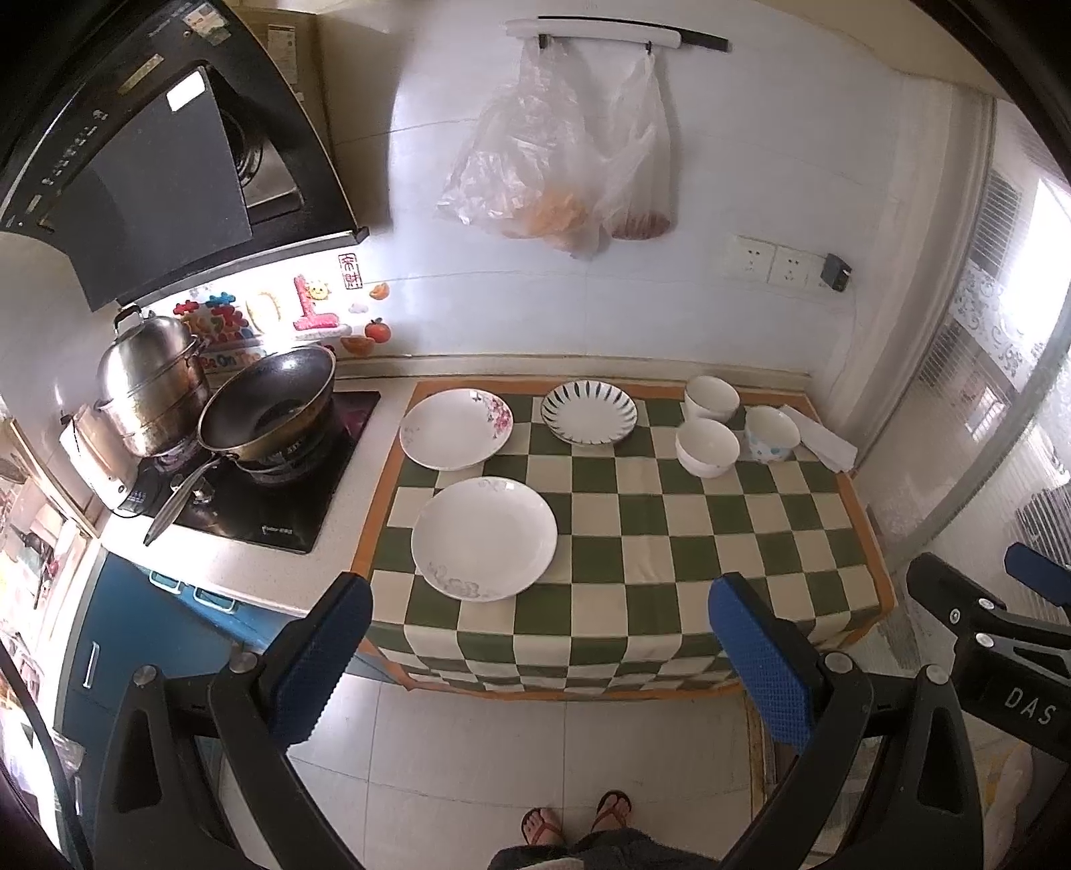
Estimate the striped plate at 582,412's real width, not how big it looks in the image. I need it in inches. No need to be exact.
7 inches
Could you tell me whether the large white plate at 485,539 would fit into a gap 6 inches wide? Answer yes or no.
No
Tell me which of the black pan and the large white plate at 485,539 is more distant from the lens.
The black pan
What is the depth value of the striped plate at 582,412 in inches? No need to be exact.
31 inches
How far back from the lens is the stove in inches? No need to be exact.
25 inches
